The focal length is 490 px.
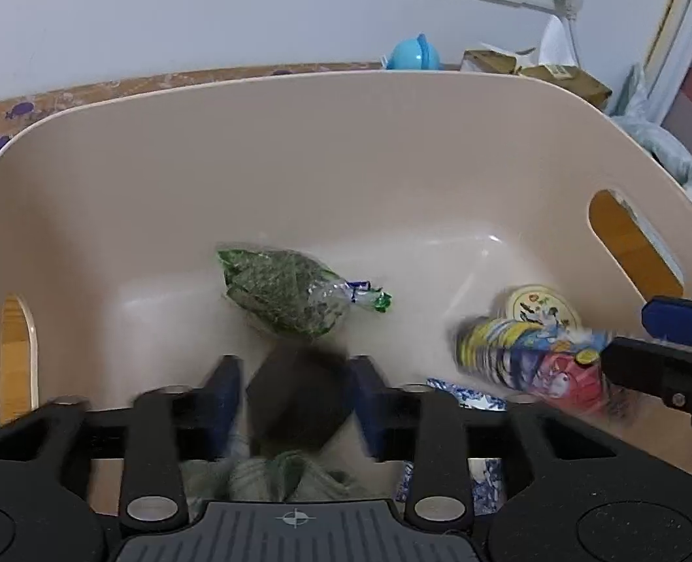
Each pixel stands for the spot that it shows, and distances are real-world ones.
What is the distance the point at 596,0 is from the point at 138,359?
2.126 ft

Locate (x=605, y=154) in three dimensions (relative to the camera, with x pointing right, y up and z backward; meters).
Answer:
(0.146, 0.067, -0.237)

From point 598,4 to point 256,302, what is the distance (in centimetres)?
59.1

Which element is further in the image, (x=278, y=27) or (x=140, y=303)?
(x=278, y=27)

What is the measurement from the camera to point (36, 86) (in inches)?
14.16

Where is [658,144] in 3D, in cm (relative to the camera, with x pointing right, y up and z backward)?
(41.2, 16.7, -52.1)

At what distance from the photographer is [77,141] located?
0.169 m

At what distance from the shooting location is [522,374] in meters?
0.205

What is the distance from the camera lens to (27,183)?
157 millimetres

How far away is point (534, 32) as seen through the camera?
0.508 metres

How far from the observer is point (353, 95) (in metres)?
0.212

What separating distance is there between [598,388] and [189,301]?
0.204 m

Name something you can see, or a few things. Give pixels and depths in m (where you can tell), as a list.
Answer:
- black block (295, 401)
- round tin (537, 310): 0.263 m
- beige bin (181, 130): 0.190 m

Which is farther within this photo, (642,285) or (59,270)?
(642,285)

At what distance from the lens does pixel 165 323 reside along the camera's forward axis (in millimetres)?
242

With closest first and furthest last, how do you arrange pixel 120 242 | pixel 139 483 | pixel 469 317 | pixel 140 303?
1. pixel 139 483
2. pixel 120 242
3. pixel 140 303
4. pixel 469 317

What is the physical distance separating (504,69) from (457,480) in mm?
380

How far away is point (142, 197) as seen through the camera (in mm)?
207
